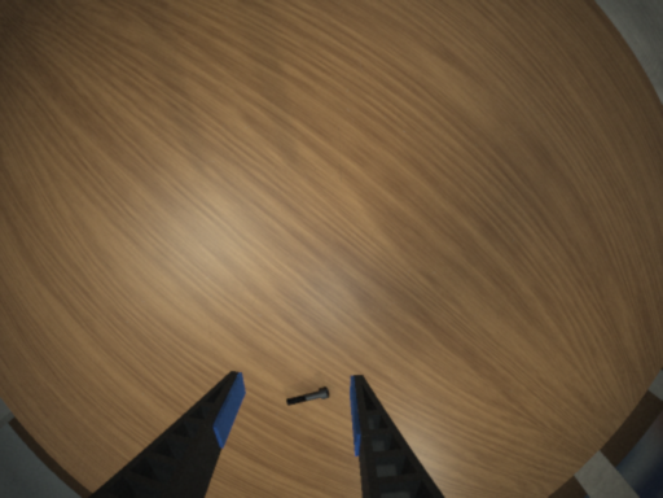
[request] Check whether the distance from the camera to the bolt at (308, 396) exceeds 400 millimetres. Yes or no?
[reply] no
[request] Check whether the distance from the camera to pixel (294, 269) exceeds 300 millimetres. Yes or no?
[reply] no
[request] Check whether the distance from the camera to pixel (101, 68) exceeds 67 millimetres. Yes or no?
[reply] yes
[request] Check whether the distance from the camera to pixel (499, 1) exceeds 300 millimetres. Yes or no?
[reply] no
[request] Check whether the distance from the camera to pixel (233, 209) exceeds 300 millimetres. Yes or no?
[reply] no
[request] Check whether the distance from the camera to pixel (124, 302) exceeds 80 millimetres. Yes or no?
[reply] yes
